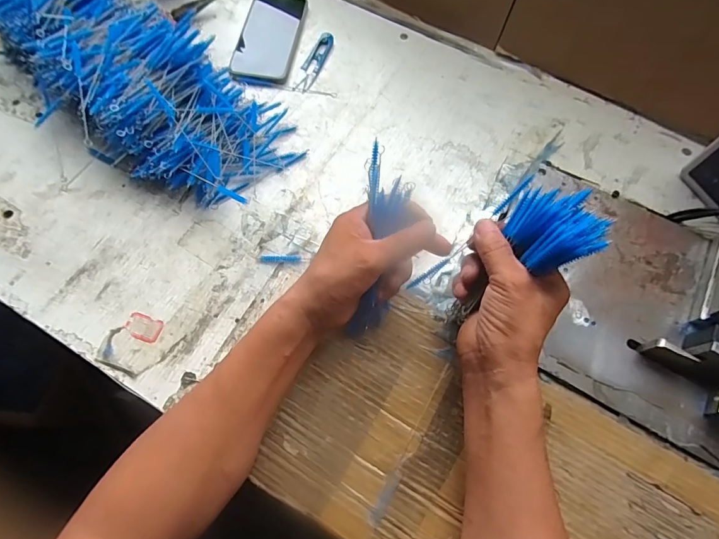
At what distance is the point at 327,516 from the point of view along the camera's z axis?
34.1 centimetres

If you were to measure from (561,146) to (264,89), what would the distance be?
381mm

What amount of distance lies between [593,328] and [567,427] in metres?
0.100

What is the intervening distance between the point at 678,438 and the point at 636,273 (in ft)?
0.525

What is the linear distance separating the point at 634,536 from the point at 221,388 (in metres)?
0.363

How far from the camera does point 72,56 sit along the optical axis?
0.453 meters

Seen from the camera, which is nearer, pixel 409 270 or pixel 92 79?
pixel 409 270

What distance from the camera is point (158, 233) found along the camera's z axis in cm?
44.9

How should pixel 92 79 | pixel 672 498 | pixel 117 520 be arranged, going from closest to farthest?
1. pixel 117 520
2. pixel 672 498
3. pixel 92 79

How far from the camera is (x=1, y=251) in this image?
1.420ft

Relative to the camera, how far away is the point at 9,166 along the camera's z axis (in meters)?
0.484

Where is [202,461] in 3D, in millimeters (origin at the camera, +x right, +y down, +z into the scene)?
(-120, 146, 311)

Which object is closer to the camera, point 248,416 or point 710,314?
point 248,416

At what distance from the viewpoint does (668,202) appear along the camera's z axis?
0.479m

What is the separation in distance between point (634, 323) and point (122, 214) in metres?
0.554

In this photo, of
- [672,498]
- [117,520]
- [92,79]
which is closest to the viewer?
[117,520]

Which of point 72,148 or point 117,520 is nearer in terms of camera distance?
point 117,520

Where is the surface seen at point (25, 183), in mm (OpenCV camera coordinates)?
(-391, -100, 473)

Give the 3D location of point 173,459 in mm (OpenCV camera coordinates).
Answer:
(-140, 144, 306)

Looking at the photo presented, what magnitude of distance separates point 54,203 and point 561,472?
592mm

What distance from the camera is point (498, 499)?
29.4 centimetres

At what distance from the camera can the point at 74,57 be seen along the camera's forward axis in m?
0.454

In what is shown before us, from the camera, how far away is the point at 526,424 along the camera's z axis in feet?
0.989
